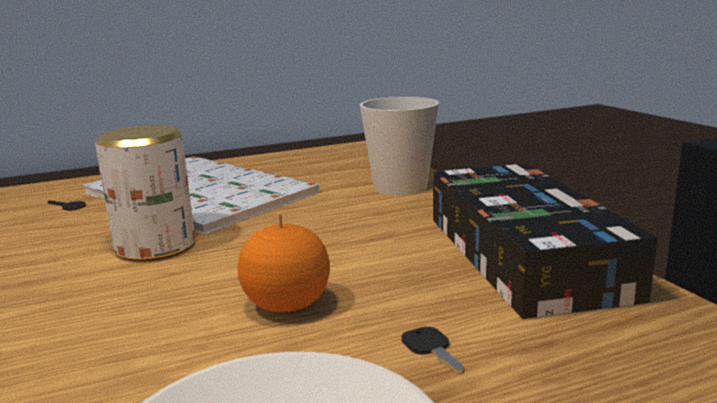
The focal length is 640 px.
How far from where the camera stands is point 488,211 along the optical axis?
1.676ft

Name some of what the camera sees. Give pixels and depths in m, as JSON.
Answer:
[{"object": "key", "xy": [430, 344], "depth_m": 0.415}, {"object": "cup", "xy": [399, 143], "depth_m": 0.697}, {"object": "box", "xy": [543, 240], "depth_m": 0.449}]

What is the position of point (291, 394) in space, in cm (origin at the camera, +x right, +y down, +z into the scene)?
(-3.7, 10.8, 35.6)

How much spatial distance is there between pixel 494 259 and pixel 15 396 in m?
0.34

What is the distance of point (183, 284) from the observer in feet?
1.71

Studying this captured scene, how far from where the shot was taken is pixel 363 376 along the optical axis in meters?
0.35

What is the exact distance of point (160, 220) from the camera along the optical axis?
55.9 centimetres

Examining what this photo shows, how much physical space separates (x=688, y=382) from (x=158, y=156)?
424mm

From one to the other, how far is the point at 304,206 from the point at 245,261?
25.6 centimetres

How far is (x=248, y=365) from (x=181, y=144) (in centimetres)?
26.7

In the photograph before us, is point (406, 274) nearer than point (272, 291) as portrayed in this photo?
No

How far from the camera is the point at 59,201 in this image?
75.1 centimetres

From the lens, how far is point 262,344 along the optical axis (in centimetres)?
42.8

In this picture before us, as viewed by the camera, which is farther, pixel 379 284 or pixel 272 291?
pixel 379 284

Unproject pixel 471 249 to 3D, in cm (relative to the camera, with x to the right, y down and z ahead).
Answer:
(9.4, 4.0, 53.7)

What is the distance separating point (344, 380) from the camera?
14.03 inches

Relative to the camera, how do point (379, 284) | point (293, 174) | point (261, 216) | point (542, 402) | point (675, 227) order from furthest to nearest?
1. point (675, 227)
2. point (293, 174)
3. point (261, 216)
4. point (379, 284)
5. point (542, 402)

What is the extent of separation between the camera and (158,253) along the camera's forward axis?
56.6cm
